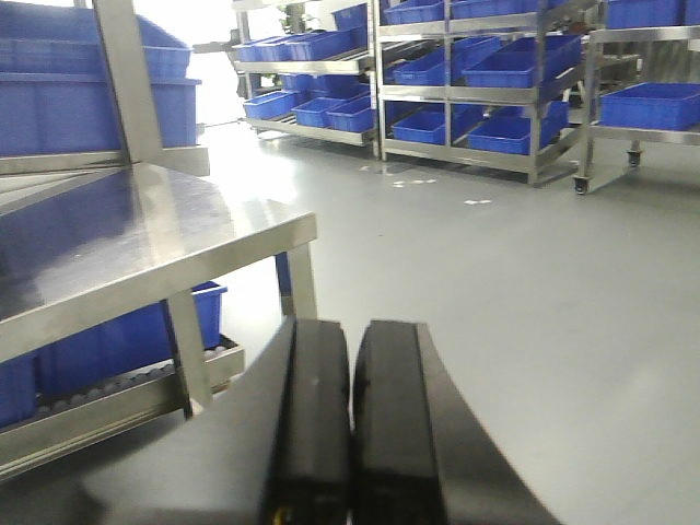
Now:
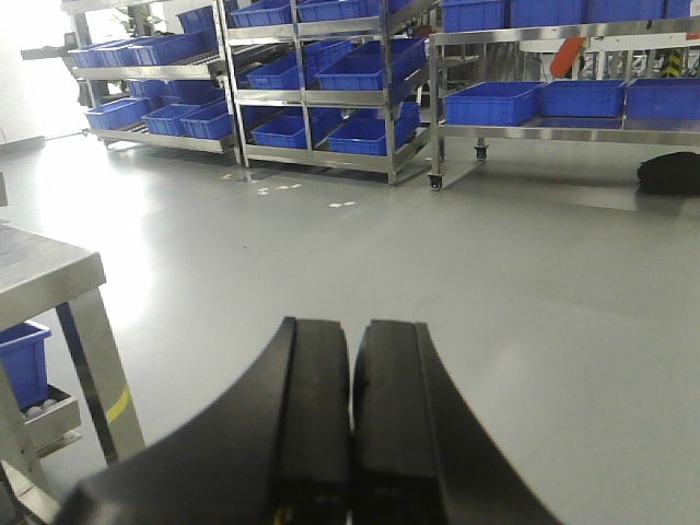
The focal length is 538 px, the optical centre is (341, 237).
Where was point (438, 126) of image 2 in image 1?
[589, 127]
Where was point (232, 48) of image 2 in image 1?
[382, 45]
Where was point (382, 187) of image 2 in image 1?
[521, 187]
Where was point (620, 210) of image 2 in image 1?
out of view
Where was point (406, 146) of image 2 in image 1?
[550, 146]
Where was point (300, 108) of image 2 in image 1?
[442, 105]
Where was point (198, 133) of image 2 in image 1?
[341, 126]
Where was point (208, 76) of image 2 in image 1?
[356, 71]
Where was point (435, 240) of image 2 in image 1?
[576, 245]
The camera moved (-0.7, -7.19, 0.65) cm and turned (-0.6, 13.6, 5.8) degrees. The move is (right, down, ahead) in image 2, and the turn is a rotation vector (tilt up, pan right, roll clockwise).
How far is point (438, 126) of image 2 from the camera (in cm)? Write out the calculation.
Same point in image 1: (589, 127)
Lens distortion: small
Without the rotation = (589, 127) rotated by (0.6, -13.6, -5.8) degrees = (436, 113)
Shift in y = 113 − 126 = -13 px
Pixels from centre = 113 − 237 = -124 px
Depth = (focal length × move down − pixels from centre × move ahead) ÷ shift = (538 × (-7.19) − (-124) × 0.65) ÷ (-13) = (-3868.22 − (-80.6)) ÷ (-13) = -3787.62 ÷ (-13) = 291.4 cm
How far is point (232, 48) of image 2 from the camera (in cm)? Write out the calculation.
Same point in image 1: (382, 45)
Lens distortion: small
Without the rotation = (382, 45) rotated by (0.6, -13.6, -5.8) degrees = (233, 39)
Shift in y = 39 − 48 = -9 px, too small to triangulate
Estimated depth ≈ 365.4 cm
